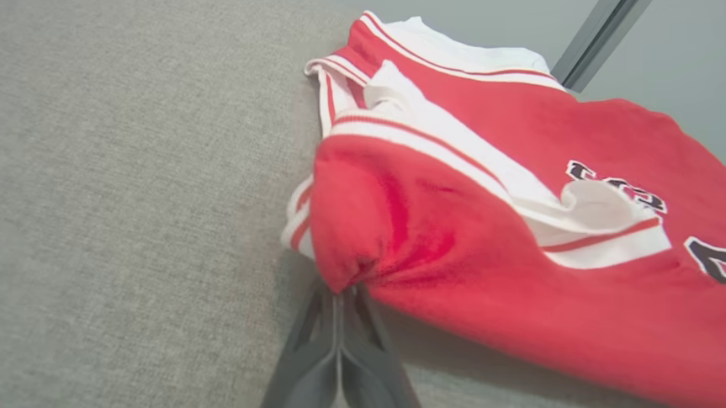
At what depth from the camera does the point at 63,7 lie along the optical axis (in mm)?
217

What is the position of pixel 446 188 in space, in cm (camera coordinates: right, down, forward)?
(2.2, -0.4, 11.4)

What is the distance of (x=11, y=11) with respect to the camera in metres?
0.201

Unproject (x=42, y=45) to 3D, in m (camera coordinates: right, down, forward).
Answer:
(-0.148, -0.073, 0.186)

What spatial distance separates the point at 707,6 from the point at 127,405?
80.2 centimetres

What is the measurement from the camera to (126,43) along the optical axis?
8.13 inches

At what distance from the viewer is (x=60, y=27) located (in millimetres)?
201

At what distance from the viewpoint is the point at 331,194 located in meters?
0.105

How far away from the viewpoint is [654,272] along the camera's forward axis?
174 mm

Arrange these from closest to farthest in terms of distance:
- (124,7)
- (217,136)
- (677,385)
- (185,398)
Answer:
(185,398)
(677,385)
(217,136)
(124,7)

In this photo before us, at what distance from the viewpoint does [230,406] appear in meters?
0.102

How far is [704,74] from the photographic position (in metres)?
0.659

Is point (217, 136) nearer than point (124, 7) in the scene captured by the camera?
Yes

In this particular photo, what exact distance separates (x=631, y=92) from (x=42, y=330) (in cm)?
81.3

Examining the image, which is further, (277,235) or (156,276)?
(277,235)

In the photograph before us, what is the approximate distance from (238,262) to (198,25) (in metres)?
0.174

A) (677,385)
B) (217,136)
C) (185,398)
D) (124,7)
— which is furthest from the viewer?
(124,7)

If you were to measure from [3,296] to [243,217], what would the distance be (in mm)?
71

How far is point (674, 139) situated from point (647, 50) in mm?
466

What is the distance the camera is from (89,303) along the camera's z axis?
0.109 metres

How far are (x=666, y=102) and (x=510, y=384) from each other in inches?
29.53

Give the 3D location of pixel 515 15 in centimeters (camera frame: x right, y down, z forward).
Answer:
(21.9, -27.1, 62.8)

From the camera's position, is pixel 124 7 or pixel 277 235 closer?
pixel 277 235
